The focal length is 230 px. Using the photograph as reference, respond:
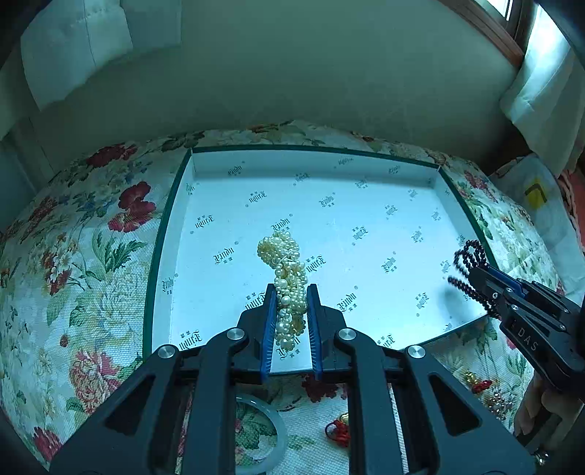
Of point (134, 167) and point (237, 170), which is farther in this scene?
point (134, 167)

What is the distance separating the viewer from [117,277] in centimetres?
15.8

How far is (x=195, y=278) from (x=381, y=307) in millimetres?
157

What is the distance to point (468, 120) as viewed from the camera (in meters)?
0.398

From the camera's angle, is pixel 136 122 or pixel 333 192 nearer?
pixel 333 192

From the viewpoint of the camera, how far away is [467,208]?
0.732 feet

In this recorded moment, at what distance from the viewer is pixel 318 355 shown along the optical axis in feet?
0.233

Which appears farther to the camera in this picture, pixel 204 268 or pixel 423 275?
pixel 423 275

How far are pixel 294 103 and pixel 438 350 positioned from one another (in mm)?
407

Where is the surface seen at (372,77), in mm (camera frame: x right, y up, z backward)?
(147, 291, -321)

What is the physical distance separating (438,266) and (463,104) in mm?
476

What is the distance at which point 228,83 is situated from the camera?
0.963 ft

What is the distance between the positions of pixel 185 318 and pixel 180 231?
0.082m

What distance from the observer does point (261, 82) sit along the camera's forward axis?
12.04 inches

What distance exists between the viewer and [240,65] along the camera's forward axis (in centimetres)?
27.4

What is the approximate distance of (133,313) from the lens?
14.4cm

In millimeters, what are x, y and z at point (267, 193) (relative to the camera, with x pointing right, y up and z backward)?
(-25, 44, -233)

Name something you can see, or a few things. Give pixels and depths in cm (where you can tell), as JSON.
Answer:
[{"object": "bunched pearl strand", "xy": [287, 278]}, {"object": "tray", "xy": [166, 234], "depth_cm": 16.2}]
